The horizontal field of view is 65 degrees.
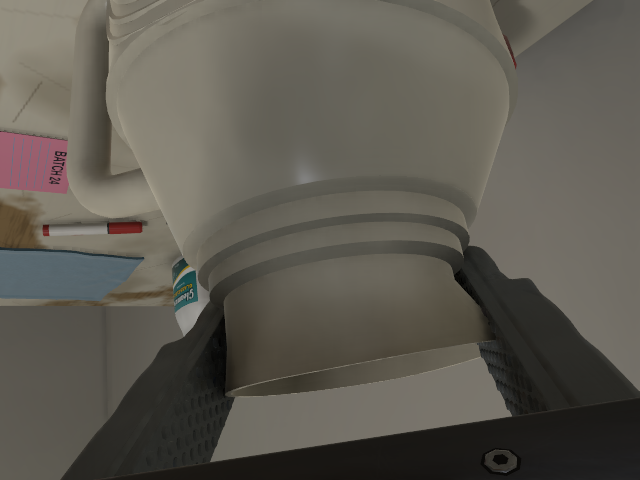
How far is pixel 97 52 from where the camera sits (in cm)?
23.4

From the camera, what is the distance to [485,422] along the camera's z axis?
70 millimetres

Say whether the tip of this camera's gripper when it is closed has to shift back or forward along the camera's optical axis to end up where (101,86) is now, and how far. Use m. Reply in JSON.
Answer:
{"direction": "forward", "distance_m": 0.045}

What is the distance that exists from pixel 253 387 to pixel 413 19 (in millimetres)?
117

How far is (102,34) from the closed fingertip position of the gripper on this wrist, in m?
0.173

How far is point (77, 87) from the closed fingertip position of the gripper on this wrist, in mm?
155

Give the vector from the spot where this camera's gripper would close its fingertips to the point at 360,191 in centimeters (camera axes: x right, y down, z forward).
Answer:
(0.0, -3.4, -6.1)

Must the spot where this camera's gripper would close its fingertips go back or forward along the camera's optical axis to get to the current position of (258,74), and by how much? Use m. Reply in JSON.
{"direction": "back", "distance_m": 0.066}

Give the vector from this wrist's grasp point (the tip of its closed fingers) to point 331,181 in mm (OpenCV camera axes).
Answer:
(-8, -36, -65)

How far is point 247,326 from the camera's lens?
13.0cm

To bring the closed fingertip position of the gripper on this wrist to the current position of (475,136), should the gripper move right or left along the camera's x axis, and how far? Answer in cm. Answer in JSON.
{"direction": "right", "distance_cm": 3.2}

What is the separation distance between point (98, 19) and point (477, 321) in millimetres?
221

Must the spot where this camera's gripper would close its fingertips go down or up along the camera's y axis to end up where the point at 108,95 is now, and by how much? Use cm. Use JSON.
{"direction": "up", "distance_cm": 6.5}

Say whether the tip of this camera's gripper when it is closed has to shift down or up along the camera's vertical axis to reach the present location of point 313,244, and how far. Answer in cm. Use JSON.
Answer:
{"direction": "up", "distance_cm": 2.1}

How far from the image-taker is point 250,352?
126 millimetres

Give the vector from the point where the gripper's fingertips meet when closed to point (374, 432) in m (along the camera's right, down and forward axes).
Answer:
(0.070, 0.261, 0.561)

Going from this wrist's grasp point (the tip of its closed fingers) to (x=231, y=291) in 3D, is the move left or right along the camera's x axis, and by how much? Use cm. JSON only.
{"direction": "left", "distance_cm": 3.5}

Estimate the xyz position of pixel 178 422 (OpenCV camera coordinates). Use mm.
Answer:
(-33, 43, 119)

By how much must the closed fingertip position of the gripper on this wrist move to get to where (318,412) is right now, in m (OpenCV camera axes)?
(-0.013, 0.269, 0.669)

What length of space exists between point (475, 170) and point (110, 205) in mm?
141
